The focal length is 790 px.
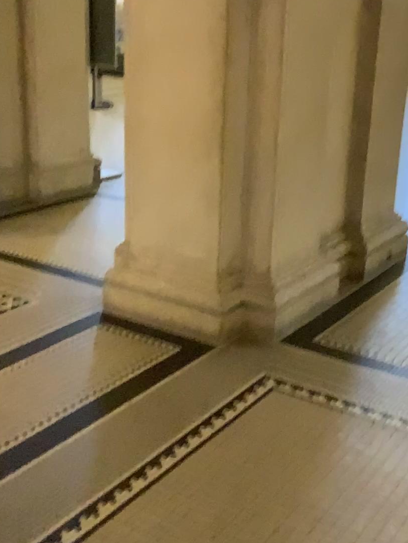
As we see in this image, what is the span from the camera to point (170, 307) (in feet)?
12.4

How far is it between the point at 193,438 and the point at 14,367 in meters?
0.92

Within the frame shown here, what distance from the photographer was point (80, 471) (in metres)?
2.68

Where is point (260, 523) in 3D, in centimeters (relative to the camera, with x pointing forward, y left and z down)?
(244, -17, 76)

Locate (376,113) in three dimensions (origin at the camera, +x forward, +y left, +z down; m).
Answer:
(4.41, -0.97, -0.89)

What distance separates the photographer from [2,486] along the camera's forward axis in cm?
259

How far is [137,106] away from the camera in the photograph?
3.76m

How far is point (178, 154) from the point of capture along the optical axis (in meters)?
3.70

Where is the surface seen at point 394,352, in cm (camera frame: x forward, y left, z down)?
(362, -88, 37)

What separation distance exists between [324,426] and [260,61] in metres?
1.64

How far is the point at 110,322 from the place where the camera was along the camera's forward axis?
3.86 m

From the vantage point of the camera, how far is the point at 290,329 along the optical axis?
12.5ft

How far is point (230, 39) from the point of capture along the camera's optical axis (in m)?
3.49

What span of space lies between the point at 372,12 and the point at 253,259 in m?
1.58

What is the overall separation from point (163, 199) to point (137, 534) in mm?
1825

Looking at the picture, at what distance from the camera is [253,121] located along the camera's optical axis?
3622 mm
